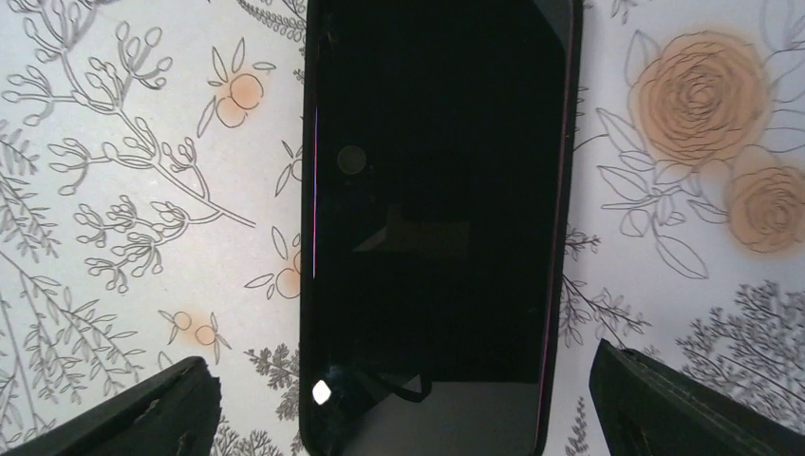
Question: hand lined up w/ the phone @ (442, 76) to within 1 in?
Answer: No

Question: How far does the hand need to go straight ahead to be even with the phone? I need it in inches. Just the number.
Answer: 2.2

